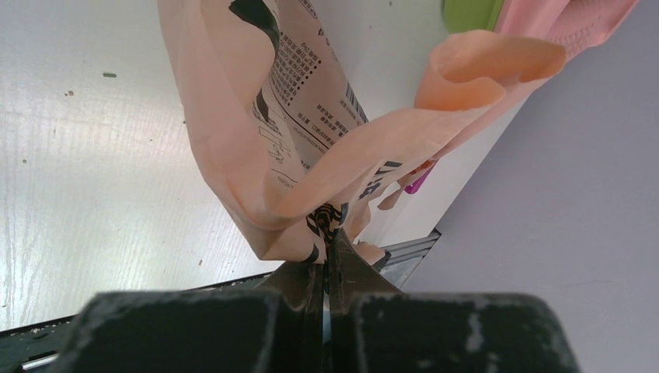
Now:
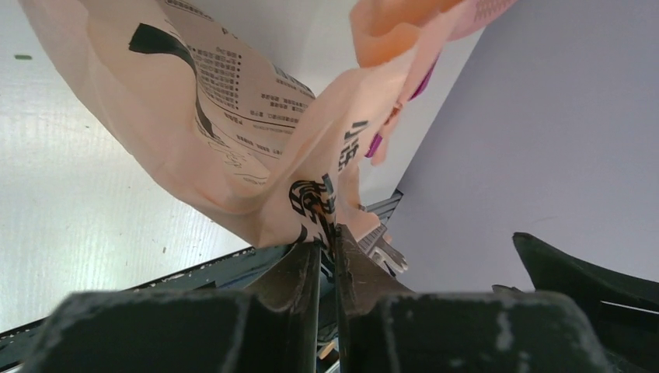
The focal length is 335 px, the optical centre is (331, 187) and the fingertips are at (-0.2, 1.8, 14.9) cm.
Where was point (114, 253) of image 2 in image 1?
[155, 260]
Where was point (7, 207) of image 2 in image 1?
[72, 206]
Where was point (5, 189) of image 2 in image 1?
[73, 189]
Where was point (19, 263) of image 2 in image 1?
[73, 259]
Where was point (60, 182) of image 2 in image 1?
[119, 188]
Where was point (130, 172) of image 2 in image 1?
[181, 185]
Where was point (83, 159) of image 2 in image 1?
[142, 169]
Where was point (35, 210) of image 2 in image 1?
[94, 212]
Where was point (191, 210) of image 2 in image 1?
[230, 225]
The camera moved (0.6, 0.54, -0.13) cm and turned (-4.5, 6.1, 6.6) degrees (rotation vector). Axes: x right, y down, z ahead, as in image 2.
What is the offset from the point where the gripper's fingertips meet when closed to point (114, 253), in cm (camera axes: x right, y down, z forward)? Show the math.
Match in image 1: (155, 260)
Lens distortion: small
With the camera's turn undone = (155, 260) rotated by (4.5, -6.1, -6.6) degrees = (119, 259)
Shift in y = 259 - 253 = 6 px, too small to triangulate
Depth ≈ 31.5 cm
Right of the camera ≈ -20.6 cm
Down from the camera ≈ 6.3 cm
Offset = (right, down, depth) - fingertips = (-20.6, 6.3, 31.5) - (-0.2, 1.8, 14.9) = (-20.4, 4.5, 16.6) cm
Is that point where the fingertips would close? no
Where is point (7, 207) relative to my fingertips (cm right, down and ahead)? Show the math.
Match in image 1: (72, 206)
Lens distortion: small
With the camera's turn undone = (72, 206) rotated by (4.5, -6.1, -6.6) degrees = (14, 215)
Shift in y = 215 - 207 = 8 px, too small to triangulate
Depth ≈ 22.7 cm
Right of the camera ≈ -22.2 cm
Down from the camera ≈ 1.4 cm
Offset = (right, down, depth) - fingertips = (-22.2, 1.4, 22.7) - (-0.2, 1.8, 14.9) = (-22.0, -0.4, 7.8) cm
Is that point where the fingertips would close? no
